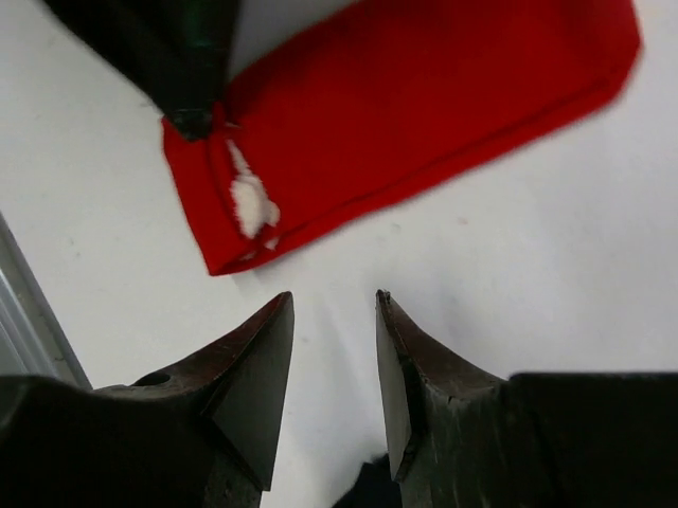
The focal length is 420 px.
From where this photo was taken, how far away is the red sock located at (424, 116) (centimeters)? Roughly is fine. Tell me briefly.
Its depth is about 19 centimetres.
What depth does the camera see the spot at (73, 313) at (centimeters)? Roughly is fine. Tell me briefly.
Its depth is about 24 centimetres.
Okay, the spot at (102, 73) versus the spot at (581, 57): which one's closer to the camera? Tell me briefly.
The spot at (581, 57) is closest.
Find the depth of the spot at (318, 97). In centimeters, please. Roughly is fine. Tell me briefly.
19 centimetres or so.
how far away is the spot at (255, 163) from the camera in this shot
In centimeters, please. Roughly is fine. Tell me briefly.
The camera is 20 centimetres from the spot at (255, 163).
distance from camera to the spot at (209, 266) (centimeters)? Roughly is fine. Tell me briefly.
I'd say 18 centimetres.
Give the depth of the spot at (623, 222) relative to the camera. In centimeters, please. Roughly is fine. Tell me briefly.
Depth: 19 centimetres.
